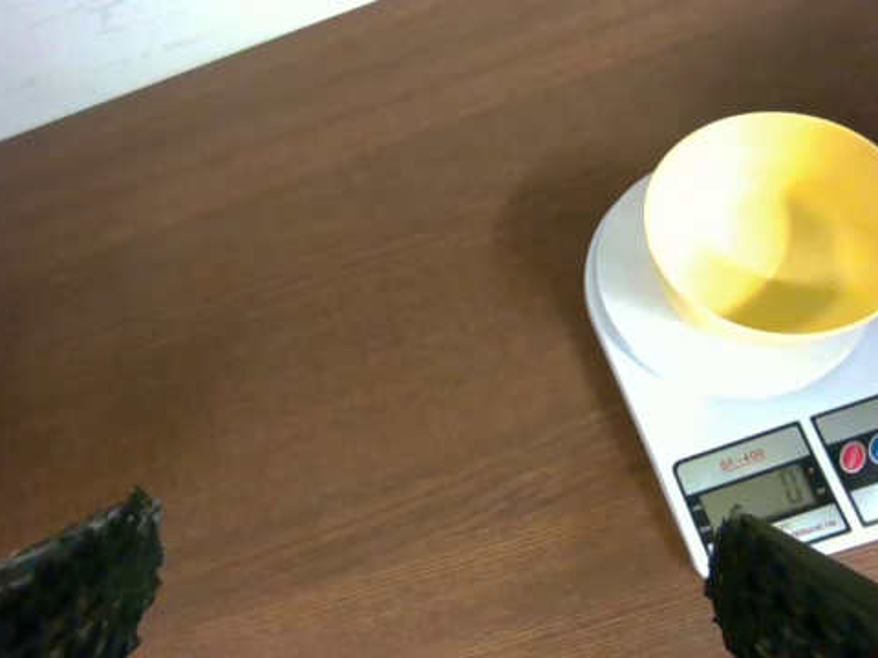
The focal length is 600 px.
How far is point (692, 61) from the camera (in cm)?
41.8
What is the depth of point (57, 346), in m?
0.422
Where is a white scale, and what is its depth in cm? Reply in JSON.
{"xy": [824, 435], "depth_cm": 29.5}
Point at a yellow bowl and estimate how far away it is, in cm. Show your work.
Position in the image: (783, 216)
Edges: (784, 114), (784, 339)
Apparent size = 339 − 114 = 225 px
Physical size ≈ 11.1 cm
Depth = focal length × physical size ÷ apparent size = 600 × 11.1 ÷ 225 = 29.6 cm
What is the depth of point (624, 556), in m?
0.310
